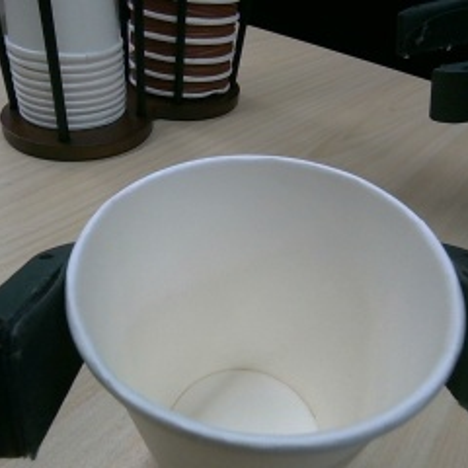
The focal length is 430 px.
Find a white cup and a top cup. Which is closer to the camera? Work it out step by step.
White cup: at (266, 312), depth ~ 12.2 cm
Top cup: at (88, 28), depth ~ 25.4 cm
Compare the depths: 12.2 < 25.4
Closer: white cup
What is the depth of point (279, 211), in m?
0.10
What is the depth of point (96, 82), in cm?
27.3
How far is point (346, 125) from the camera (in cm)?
36.3
